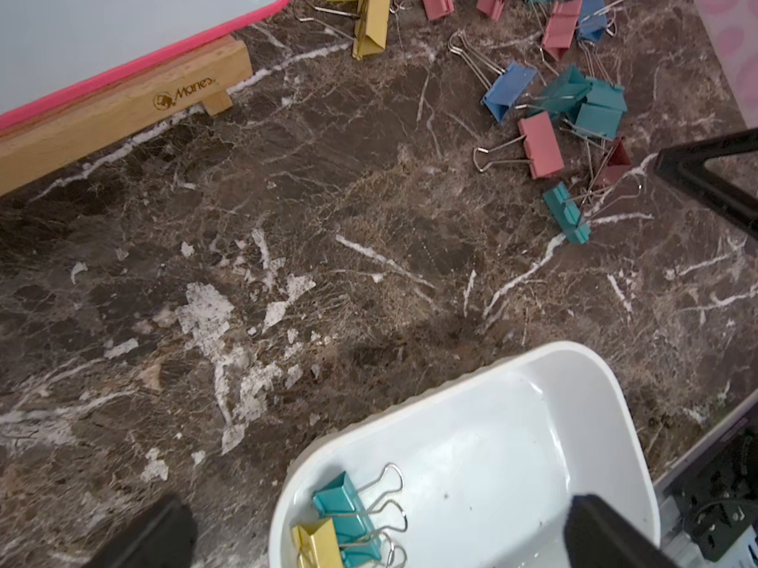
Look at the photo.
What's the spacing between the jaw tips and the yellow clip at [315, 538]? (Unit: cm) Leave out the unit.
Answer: 16.8
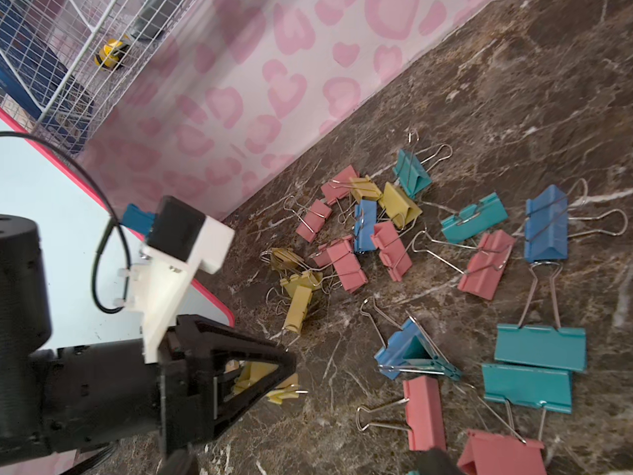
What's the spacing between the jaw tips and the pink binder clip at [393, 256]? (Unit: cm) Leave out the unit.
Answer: 25.5
